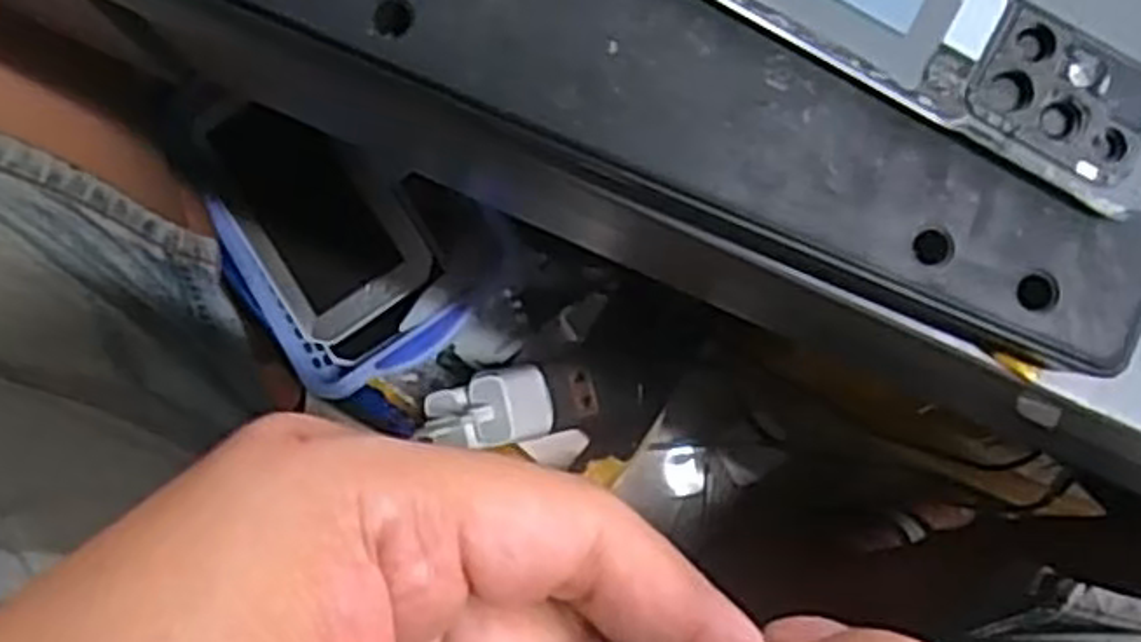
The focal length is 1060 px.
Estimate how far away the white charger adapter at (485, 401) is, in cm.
65.8
